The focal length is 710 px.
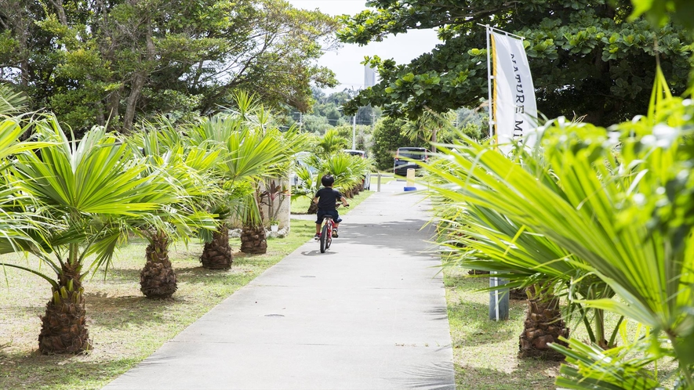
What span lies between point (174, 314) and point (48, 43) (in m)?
13.9

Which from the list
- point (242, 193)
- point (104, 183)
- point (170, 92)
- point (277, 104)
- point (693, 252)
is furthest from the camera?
point (277, 104)

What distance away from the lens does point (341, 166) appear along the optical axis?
21.8 meters

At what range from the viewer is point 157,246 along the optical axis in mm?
9070

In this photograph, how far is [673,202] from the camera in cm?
135

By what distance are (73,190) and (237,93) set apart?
15061 millimetres

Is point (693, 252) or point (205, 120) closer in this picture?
point (693, 252)

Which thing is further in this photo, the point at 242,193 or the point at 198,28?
the point at 198,28

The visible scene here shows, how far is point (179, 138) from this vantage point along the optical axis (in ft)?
33.0

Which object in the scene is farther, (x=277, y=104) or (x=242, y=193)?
(x=277, y=104)

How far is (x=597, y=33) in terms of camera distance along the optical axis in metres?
14.9

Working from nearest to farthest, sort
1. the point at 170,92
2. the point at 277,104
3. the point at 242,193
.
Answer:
1. the point at 242,193
2. the point at 170,92
3. the point at 277,104

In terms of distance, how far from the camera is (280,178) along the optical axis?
16.2m

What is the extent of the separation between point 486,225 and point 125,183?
10.2ft

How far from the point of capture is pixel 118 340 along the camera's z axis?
7020 millimetres

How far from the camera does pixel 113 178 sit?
5.77 m

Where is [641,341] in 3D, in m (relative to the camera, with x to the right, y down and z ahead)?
(1.08, 0.53, 2.59)

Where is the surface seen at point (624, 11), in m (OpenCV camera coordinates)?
(7.24, -4.79, 18.48)

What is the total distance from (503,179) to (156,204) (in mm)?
4153

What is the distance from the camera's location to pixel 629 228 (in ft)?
7.20

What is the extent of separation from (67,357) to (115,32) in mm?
13280

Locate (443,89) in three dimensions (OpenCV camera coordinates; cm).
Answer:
(217, -238, 1597)

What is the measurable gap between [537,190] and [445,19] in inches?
661
